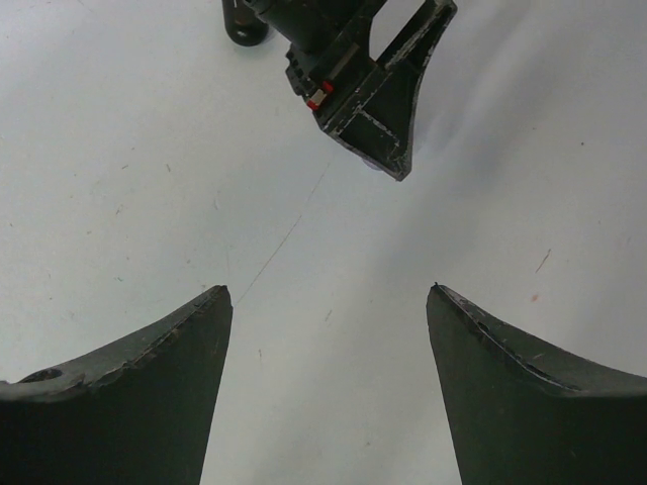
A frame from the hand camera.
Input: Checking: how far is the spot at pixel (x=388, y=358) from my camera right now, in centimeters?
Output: In camera coordinates, the spot at pixel (x=388, y=358) has a depth of 35.6 centimeters.
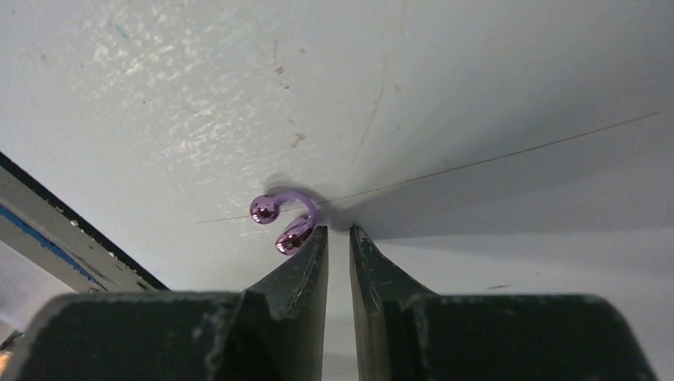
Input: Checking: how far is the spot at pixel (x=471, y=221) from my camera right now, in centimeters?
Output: In camera coordinates, the spot at pixel (x=471, y=221) has a depth of 12.6 centimeters.
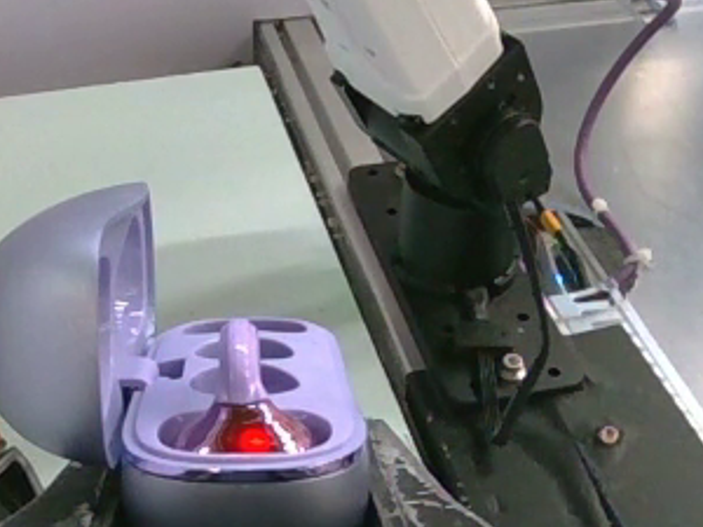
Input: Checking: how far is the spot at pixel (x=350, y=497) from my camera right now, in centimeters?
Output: In camera coordinates, the spot at pixel (x=350, y=497) has a depth of 10.6 centimeters.
